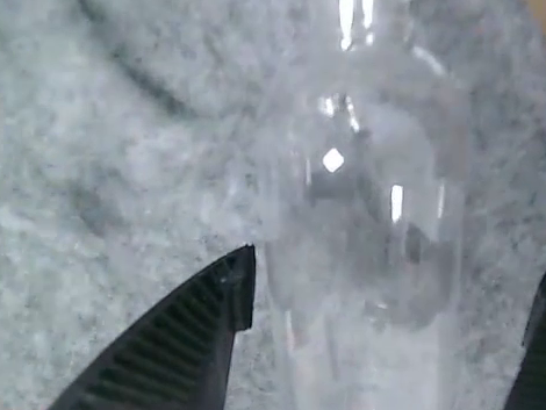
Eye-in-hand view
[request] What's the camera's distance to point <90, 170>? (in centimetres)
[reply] About 13.8 centimetres.
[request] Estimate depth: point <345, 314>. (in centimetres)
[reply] About 15.4 centimetres.
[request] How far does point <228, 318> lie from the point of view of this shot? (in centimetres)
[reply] About 11.6 centimetres.
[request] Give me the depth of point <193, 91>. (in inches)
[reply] About 5.0 inches.
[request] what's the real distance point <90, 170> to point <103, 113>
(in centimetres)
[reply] About 1.6 centimetres.
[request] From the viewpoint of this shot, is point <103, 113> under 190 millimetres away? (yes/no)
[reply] Yes.
